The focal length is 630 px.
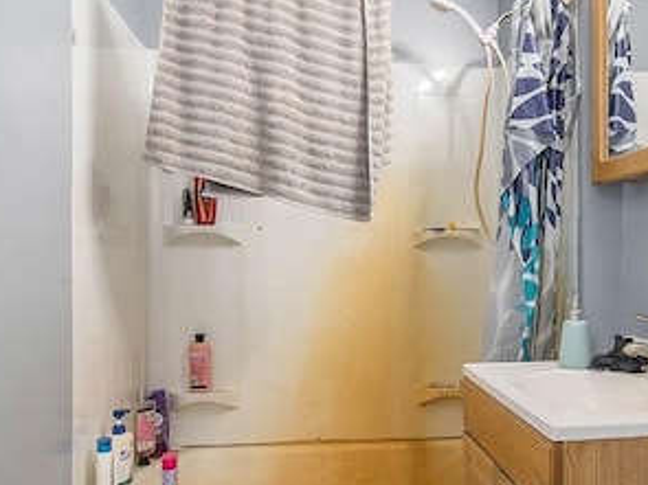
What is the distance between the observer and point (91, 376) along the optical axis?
180cm

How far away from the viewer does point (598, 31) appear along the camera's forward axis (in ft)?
5.14

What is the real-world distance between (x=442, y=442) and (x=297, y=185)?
4.22 feet

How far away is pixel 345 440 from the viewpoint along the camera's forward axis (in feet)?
7.91

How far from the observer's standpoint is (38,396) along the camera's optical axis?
57.0 inches

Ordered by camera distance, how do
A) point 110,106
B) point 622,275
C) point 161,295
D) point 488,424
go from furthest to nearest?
1. point 161,295
2. point 110,106
3. point 622,275
4. point 488,424

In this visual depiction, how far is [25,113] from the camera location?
4.67 ft

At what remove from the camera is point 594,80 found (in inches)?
63.2

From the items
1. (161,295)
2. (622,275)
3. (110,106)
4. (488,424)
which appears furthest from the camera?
(161,295)

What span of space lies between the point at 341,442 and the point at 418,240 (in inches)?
33.3

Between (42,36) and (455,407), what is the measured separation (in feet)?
6.05

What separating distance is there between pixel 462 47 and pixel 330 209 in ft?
3.87

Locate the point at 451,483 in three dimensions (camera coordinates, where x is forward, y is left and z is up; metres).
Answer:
(2.35, -0.50, -0.94)

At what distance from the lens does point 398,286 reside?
247 centimetres

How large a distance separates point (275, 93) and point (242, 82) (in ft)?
0.30

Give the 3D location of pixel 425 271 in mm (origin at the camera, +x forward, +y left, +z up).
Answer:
(2474, -416, -118)

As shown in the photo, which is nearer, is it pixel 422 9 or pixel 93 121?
pixel 93 121

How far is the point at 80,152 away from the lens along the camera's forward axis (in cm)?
177

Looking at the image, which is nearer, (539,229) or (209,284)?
(539,229)

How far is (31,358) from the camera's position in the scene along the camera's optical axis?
142 centimetres

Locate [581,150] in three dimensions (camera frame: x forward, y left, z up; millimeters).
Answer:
(1679, -718, 254)

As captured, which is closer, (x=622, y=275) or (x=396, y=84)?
(x=622, y=275)

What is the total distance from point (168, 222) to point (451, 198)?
1100mm
